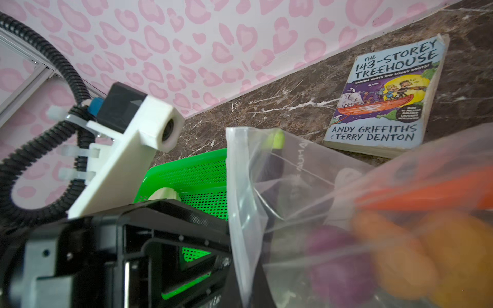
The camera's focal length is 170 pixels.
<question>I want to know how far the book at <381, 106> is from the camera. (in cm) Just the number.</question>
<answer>28.3</answer>
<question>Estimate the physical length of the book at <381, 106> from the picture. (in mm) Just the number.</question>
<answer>201</answer>
